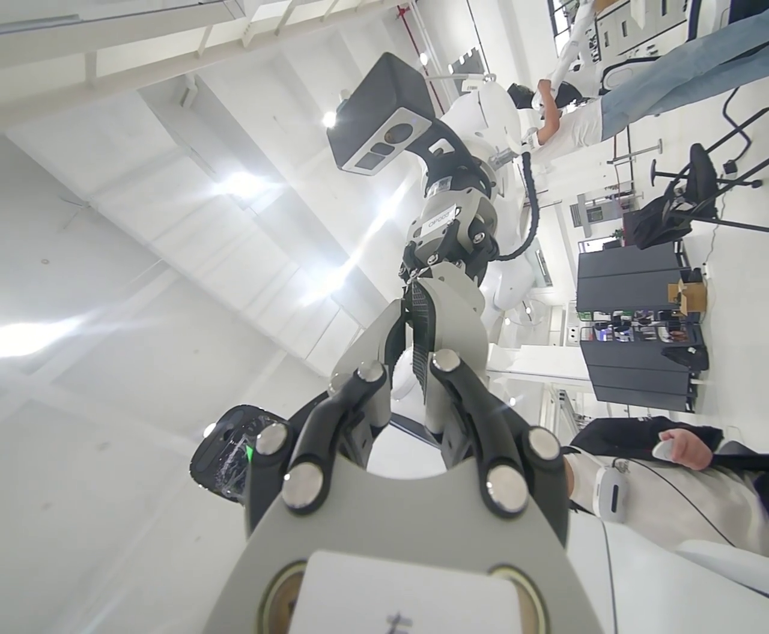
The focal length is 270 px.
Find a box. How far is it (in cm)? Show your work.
Position in the image: (689, 296)
Edge pixels: (687, 283), (687, 314)
Apparent span = 314 - 283 = 31 px
Physical span ≈ 40.2 cm
Depth = focal length * physical span / apparent span = 270 * 40.2 / 31 = 350.1 cm
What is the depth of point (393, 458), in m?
0.391
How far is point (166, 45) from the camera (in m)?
3.306
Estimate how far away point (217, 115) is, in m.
3.965
